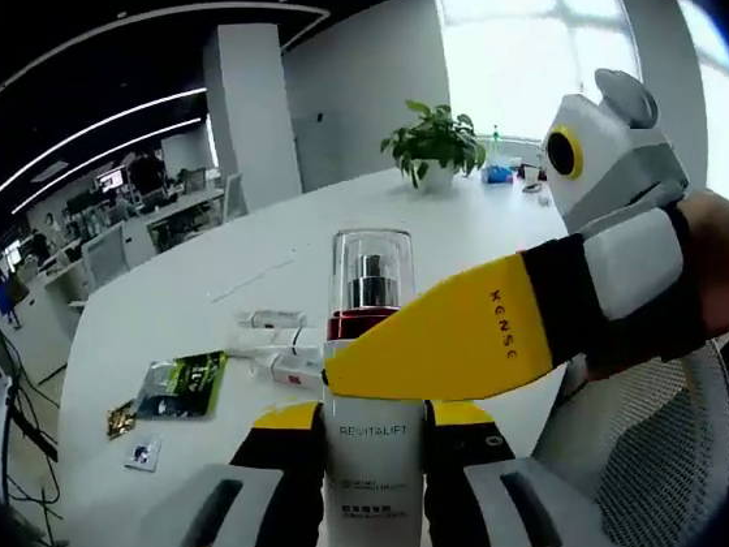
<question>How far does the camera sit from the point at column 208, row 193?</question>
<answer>Approximately 231.6 cm.</answer>
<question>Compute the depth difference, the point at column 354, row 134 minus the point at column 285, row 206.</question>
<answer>184.1 cm.</answer>
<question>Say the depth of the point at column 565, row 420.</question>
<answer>Roughly 20.1 cm.</answer>
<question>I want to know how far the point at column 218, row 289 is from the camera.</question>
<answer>54.7 cm, roughly.</answer>
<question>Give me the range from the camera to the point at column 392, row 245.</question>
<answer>It's roughly 11.7 cm from the lens.</answer>
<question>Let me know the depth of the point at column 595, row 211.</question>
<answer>Depth: 9.5 cm.</answer>
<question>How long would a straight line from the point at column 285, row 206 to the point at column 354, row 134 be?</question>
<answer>That's roughly 229.0 cm.</answer>
